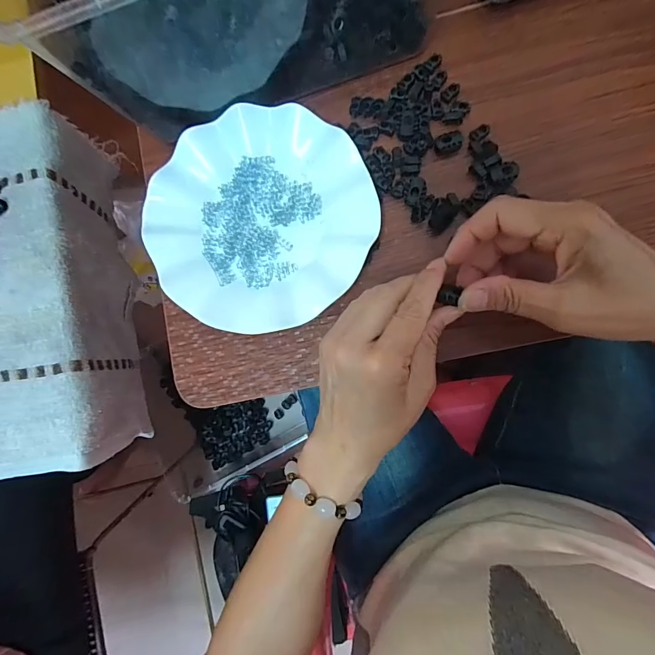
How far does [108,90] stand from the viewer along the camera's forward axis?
0.27 metres

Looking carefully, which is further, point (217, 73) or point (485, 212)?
point (217, 73)

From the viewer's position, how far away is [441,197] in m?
0.31

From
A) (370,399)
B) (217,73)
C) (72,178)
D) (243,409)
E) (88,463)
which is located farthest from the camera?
(243,409)

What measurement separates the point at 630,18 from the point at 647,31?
17 millimetres

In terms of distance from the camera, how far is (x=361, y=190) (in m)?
0.30

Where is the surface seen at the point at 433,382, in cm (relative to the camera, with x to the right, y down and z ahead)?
(6.8, 3.5, 24.5)

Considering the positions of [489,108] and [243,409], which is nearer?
[489,108]

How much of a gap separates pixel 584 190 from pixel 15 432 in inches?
21.27

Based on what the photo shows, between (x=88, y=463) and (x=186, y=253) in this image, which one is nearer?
(x=186, y=253)

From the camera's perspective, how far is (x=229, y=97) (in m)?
0.31

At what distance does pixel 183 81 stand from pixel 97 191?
25.4cm

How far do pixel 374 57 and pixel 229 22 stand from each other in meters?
0.12

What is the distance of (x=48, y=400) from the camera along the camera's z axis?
0.36 metres

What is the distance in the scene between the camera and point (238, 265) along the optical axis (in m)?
0.32

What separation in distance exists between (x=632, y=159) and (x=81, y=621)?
77.5 cm

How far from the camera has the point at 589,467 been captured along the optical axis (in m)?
0.39

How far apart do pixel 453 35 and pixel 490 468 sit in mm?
411

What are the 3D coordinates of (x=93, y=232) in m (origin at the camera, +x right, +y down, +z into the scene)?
(-0.271, -0.110, 0.442)

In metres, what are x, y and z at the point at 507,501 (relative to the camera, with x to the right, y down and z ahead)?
(0.177, 0.171, 0.375)

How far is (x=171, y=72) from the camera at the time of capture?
28.1 centimetres

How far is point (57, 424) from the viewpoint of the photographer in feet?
1.17

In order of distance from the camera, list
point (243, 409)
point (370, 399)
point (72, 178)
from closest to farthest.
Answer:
point (370, 399) → point (72, 178) → point (243, 409)
